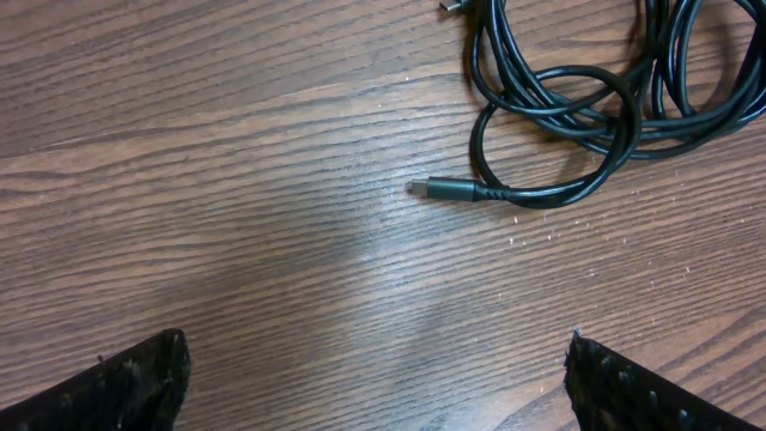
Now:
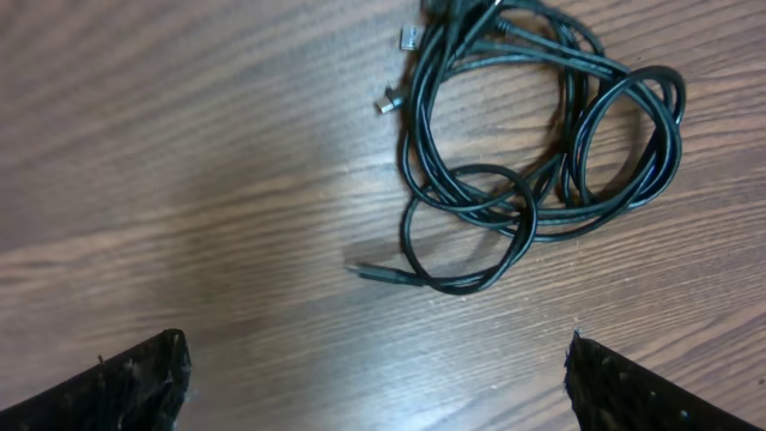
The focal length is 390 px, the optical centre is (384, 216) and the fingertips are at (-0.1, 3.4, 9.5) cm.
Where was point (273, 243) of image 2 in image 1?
[322, 159]
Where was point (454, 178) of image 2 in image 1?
[536, 79]
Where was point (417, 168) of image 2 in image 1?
[487, 79]
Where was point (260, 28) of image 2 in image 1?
out of view
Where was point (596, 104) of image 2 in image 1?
out of view
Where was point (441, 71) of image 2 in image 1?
out of view
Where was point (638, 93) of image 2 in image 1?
out of view
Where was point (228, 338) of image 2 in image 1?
[262, 277]
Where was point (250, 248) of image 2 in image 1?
[295, 164]
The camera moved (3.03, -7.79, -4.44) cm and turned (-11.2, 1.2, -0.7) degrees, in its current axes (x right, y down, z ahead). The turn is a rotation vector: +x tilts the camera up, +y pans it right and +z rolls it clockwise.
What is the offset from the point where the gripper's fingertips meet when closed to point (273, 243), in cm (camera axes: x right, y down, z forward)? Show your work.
Match in image 1: (322, 159)
Lens distortion: small
Without the rotation = (322, 159) rotated by (11.2, -1.2, 0.7) degrees = (311, 77)
Disparity in y = 77 - 243 = -166 px
Pixels from centre = 77 - 216 = -139 px
Depth = (focal length * move down - pixels from centre * move ahead) / disparity = (390 * (-7.79) - (-139) * (-4.44)) / (-166) = (-3038.1 - 617.16) / (-166) = -3655.26 / (-166) = 22.0 cm
Right of the camera = (x - centre x) * depth / focal length = (273 - 384) * 22.0 / 390 = -6.3 cm
Down from the camera = (y - centre y) * depth / focal length = (243 - 216) * 22.0 / 390 = 1.5 cm
From the fingertips = (right, down, depth) - fingertips = (-6.3, 1.5, 22.0) - (-0.1, 3.4, 9.5) = (-6.2, -1.9, 12.5) cm
Between the fingers? no
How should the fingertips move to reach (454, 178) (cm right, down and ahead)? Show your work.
Match in image 1: (536, 79)
Lens distortion: small
Without the rotation = (536, 79) rotated by (11.2, -1.2, 0.7) degrees = (543, -11)
Disparity in y = -11 - 178 = -189 px
Pixels from centre = -11 - 216 = -227 px
Depth = (focal length * move down - pixels from centre * move ahead) / disparity = (390 * (-7.79) - (-227) * (-4.44)) / (-189) = (-3038.1 - 1007.88) / (-189) = -4045.98 / (-189) = 21.4 cm
Right of the camera = (x - centre x) * depth / focal length = (454 - 384) * 21.4 / 390 = 3.8 cm
Down from the camera = (y - centre y) * depth / focal length = (178 - 216) * 21.4 / 390 = -2.1 cm
From the fingertips = (right, down, depth) - fingertips = (3.8, -2.1, 21.4) - (-0.1, 3.4, 9.5) = (3.9, -5.5, 11.9) cm
Between the fingers? no
